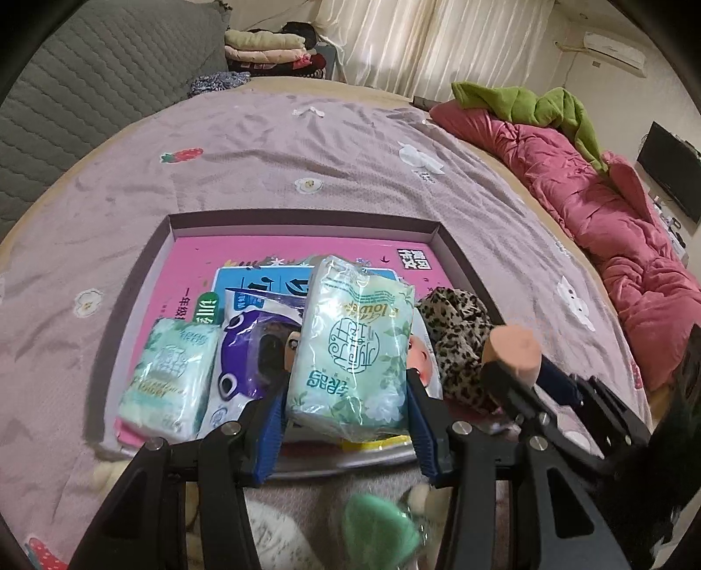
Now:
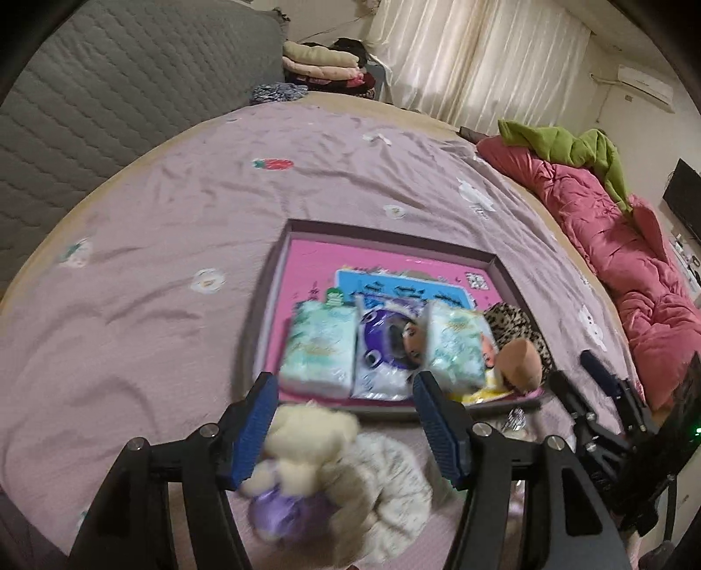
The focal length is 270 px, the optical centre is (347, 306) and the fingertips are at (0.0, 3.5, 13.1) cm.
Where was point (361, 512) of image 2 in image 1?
out of view
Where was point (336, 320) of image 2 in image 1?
[187, 343]
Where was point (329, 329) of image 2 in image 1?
[175, 357]
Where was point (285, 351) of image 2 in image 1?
[126, 387]
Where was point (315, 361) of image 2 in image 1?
[149, 402]
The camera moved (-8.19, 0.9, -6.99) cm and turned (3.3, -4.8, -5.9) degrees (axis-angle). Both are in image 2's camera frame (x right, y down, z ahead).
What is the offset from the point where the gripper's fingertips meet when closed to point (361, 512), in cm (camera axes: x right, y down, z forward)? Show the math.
Same point in image 1: out of view, so can't triangulate
Depth ≈ 11.5 cm
Right of the camera ≈ 0.7 cm
Down from the camera ≈ 11.2 cm
From the fingertips = (right, down, depth) − fingertips = (0.7, 11.2, 11.5) − (0.0, 3.5, 13.1) = (0.7, 7.7, -1.6) cm
If I closed now, would that point be between the fingertips? no
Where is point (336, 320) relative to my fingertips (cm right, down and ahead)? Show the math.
Same point in image 1: (187, 343)
Lens distortion: too large to triangulate
Depth ≈ 21.8 cm
Right of the camera = (x − centre x) × depth / focal length = (336 − 347) × 21.8 / 270 = -0.9 cm
Down from the camera = (y − centre y) × depth / focal length = (320 − 306) × 21.8 / 270 = 1.1 cm
From the fingertips = (right, down, depth) − fingertips = (-0.9, 1.1, 21.8) − (0.0, 3.5, 13.1) = (-0.9, -2.4, 8.7) cm
If I closed now, would that point be between the fingertips? no
